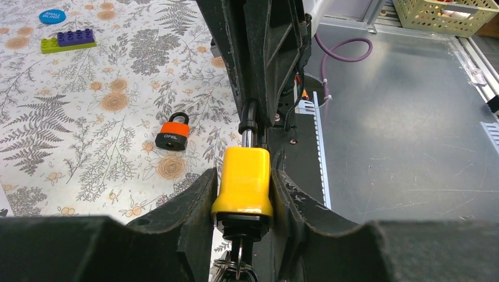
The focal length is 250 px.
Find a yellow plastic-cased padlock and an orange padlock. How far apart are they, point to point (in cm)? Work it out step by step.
Yellow plastic-cased padlock: pixel (243, 196), depth ≈ 11.0 cm
Orange padlock: pixel (172, 136), depth ≈ 38.4 cm
Offset across the image ≈ 12.1 cm
Depth offset = 38.4 − 11.0 = 27.4 cm
Distance = √(offset across the image² + depth offset²) = √(12.1² + 27.4²) = 30.0 cm
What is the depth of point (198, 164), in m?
0.39
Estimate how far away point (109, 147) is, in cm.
39.1
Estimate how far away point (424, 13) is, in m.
0.65
